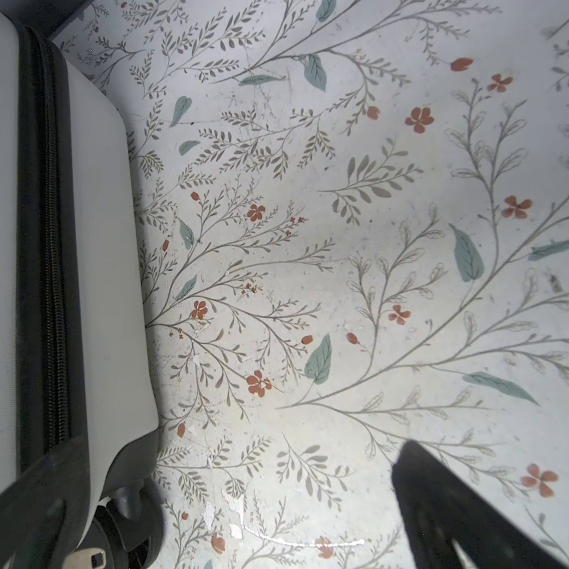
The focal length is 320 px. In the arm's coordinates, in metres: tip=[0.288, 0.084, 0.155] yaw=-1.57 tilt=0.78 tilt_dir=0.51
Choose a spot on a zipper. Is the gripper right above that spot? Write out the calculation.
Zipper: pixel (49, 245)
Going straight down, the gripper lands at: (325, 393)
Error right in the picture ≈ -0.146 m
Error up in the picture ≈ 0.088 m
Picture right, in the arm's axes = (cos(yaw), sin(yaw)) = (cos(-1.57), sin(-1.57)) = (0.001, -1.000)
Picture up, in the arm's axes = (-sin(yaw), cos(yaw)) = (1.000, 0.001)
Move = error right × picture right + error up × picture up = -0.146 × (0.001, -1.000) + 0.088 × (1.000, 0.001) = (0.088, 0.146) m
Goal = tip + move = (0.288, 0.084) + (0.088, 0.146) = (0.376, 0.230) m
Distance to move = √(0.088² + 0.146²) = 0.170 m
Lined up (within 0.02 m)? 0.170 ≥ 0.02, so no
